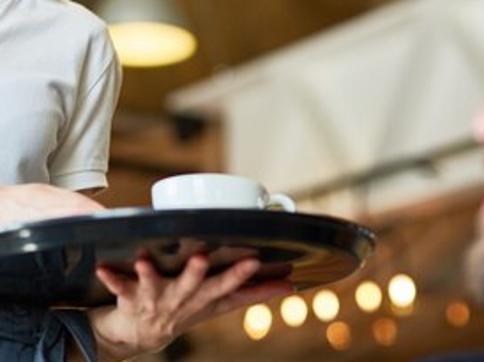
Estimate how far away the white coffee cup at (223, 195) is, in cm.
129.7
